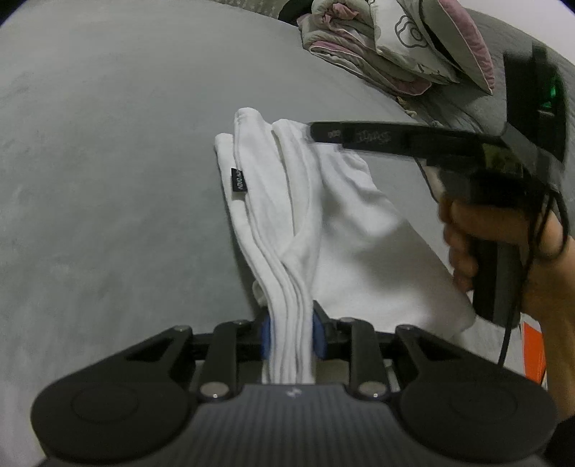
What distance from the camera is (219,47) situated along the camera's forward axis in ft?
1.29

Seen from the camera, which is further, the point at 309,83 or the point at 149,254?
the point at 309,83

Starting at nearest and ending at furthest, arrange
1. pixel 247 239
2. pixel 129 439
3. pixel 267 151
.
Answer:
pixel 129 439, pixel 247 239, pixel 267 151

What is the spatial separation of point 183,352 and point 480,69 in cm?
97.1

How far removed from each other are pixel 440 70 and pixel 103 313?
3.356 feet

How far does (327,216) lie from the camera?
0.22 meters

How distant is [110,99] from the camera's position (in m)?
0.19

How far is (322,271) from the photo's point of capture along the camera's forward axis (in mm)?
187

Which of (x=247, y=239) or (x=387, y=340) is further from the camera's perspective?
(x=247, y=239)

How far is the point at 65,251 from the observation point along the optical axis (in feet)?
0.37

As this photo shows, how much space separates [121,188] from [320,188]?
15.7 cm

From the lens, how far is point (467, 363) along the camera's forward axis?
0.207 ft

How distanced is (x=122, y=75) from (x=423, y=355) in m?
0.38

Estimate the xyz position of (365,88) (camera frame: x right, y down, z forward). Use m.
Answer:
(0.211, -0.472, 0.670)

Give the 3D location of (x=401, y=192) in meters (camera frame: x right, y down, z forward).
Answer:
(0.152, -0.079, 0.351)

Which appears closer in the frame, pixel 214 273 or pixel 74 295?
pixel 74 295

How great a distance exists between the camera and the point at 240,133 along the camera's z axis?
222mm

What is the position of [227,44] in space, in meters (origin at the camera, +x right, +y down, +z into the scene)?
(-0.138, -0.423, 0.424)

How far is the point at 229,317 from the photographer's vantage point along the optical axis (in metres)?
0.15

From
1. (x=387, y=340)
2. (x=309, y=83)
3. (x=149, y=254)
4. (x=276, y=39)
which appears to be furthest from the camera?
(x=276, y=39)

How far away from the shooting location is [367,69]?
0.74 meters

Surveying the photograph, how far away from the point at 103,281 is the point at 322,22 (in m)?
0.95

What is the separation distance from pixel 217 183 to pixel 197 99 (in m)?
0.14
